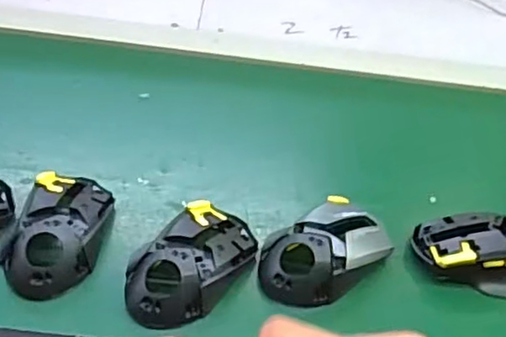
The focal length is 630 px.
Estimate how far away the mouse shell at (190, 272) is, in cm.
47.0
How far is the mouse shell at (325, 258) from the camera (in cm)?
49.2
